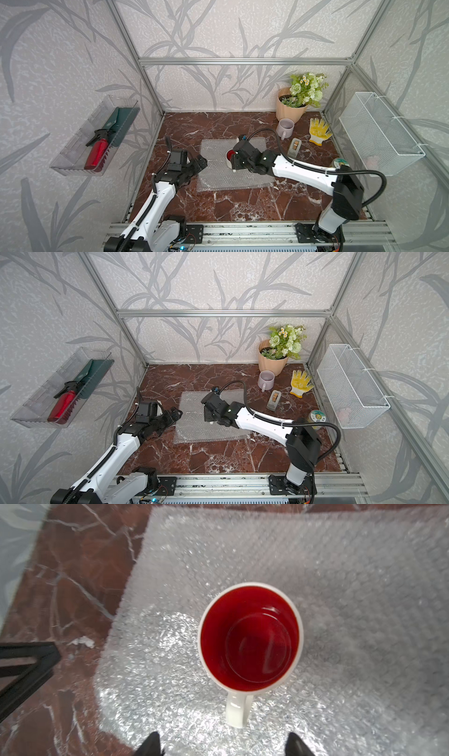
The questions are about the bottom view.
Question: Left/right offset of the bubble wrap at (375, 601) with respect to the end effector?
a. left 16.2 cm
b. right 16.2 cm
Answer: b

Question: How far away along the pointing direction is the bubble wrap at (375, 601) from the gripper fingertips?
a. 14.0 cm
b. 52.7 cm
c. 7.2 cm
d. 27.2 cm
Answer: a

